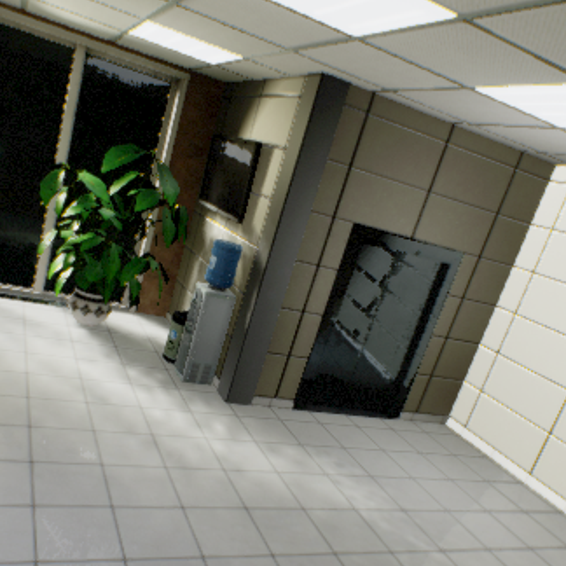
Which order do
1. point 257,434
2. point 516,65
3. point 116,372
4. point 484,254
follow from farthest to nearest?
point 484,254, point 116,372, point 257,434, point 516,65

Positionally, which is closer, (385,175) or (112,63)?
(385,175)

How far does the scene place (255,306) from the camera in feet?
18.3

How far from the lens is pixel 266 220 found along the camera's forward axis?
5679 mm

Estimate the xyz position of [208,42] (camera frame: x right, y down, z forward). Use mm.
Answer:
(-708, -2158, 5331)

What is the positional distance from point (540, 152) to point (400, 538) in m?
4.21

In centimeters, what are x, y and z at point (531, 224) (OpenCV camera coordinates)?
(283, -62, 682)

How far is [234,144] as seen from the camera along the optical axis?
6542mm

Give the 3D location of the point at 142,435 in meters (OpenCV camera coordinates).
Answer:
(-1.20, 1.31, 4.54)

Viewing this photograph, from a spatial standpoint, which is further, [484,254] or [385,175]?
[484,254]

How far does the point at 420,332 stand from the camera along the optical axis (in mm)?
6639

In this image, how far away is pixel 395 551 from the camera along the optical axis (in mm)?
4056

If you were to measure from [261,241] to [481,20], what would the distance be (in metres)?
3.10

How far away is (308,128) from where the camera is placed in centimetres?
530

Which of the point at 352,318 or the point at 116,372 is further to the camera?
the point at 352,318

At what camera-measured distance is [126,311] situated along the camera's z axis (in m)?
7.79

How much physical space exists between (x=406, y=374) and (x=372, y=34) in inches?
160

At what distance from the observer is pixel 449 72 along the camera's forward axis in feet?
13.4

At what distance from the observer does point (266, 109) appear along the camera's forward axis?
6.26 m

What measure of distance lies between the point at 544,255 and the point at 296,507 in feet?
13.7

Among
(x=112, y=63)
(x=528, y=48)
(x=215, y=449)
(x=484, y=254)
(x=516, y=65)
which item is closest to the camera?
(x=528, y=48)

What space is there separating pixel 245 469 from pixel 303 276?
2.07 meters

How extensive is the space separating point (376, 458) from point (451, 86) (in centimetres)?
340
